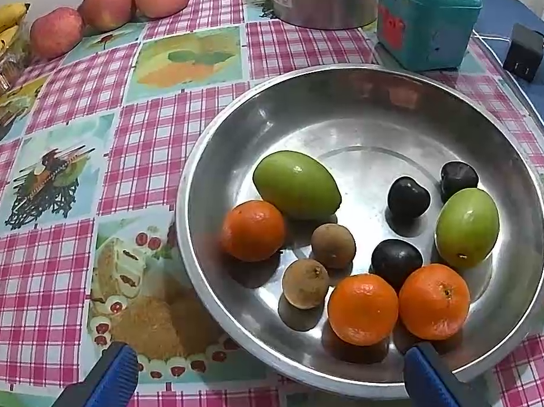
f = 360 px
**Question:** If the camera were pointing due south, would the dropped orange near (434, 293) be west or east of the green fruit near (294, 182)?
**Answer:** west

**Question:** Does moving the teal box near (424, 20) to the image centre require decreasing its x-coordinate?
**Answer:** yes

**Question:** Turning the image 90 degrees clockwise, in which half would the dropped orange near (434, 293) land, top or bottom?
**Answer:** bottom

